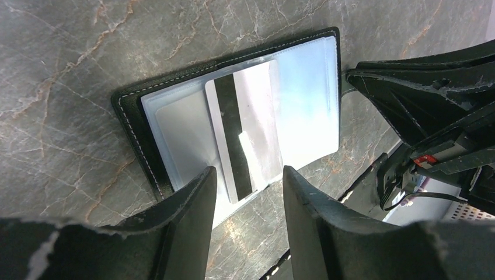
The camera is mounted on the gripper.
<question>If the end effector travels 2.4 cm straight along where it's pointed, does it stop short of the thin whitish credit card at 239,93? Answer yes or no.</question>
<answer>Yes</answer>
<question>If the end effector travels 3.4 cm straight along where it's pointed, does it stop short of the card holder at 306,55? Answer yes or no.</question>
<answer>Yes</answer>
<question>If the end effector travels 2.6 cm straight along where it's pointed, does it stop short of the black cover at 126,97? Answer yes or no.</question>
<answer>No</answer>
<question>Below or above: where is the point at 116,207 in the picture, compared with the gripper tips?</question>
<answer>Below</answer>
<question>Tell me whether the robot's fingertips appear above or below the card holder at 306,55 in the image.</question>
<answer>Below</answer>
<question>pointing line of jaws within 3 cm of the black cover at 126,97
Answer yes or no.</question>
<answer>No</answer>
